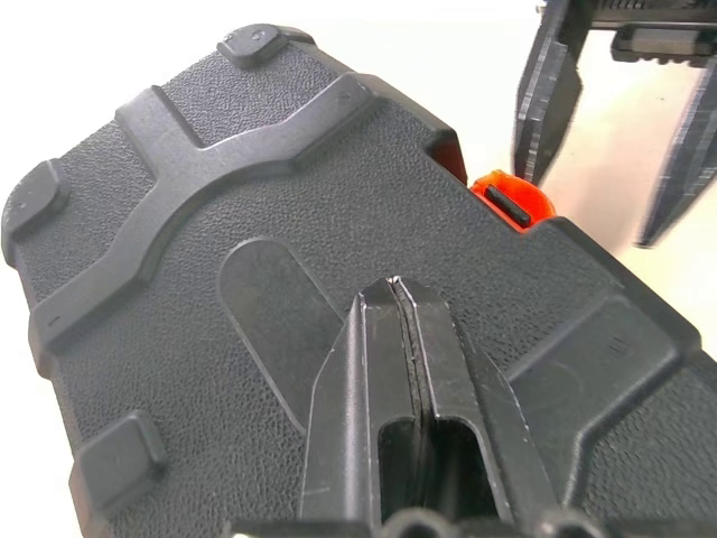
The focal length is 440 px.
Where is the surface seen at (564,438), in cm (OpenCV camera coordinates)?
(4.3, 3.4, 9.1)

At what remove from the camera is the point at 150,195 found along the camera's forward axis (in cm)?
14.5

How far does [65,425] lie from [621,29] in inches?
8.32

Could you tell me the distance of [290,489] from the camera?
3.86 inches

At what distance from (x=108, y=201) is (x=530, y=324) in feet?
0.463

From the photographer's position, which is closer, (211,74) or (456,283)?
(456,283)

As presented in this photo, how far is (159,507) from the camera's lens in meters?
0.105

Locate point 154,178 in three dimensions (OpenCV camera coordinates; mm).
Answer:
(-69, -32, 150)

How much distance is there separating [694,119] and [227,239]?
0.440 feet

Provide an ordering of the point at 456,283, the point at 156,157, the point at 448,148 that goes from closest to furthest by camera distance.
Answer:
the point at 456,283 < the point at 448,148 < the point at 156,157

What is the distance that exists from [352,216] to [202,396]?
62 mm

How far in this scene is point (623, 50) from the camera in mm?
148

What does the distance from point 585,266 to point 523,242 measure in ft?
0.050

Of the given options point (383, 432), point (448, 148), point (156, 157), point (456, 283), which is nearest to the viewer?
point (383, 432)

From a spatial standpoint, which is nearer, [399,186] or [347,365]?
[347,365]

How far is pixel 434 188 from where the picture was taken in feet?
0.401

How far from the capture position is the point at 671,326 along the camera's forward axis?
9.5 centimetres

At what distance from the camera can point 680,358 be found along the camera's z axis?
92 mm

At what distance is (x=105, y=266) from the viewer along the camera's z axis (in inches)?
5.39

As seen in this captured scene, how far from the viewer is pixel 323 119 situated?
13.9 centimetres

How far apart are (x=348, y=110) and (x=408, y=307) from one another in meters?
0.083

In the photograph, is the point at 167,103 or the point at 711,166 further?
the point at 167,103

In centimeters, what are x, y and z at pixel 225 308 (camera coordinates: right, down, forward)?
(-3.6, 1.0, 12.2)
